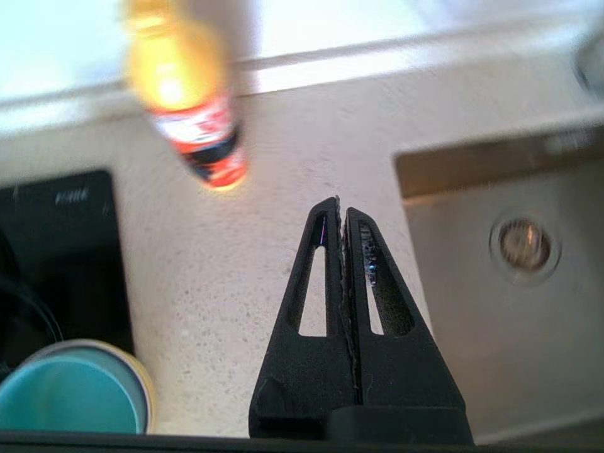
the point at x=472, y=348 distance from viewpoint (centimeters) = 60
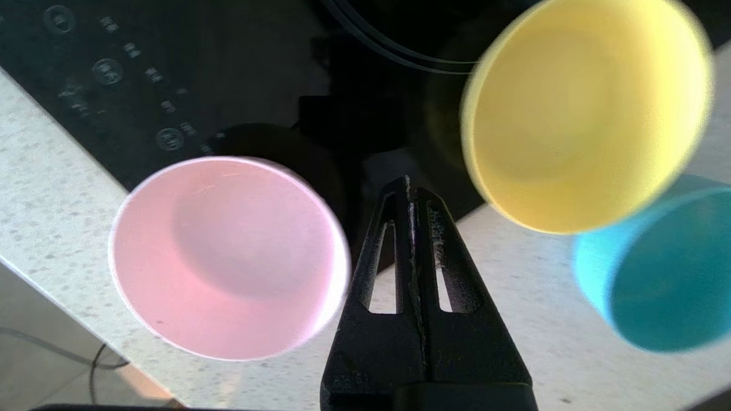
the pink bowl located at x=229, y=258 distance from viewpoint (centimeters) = 26
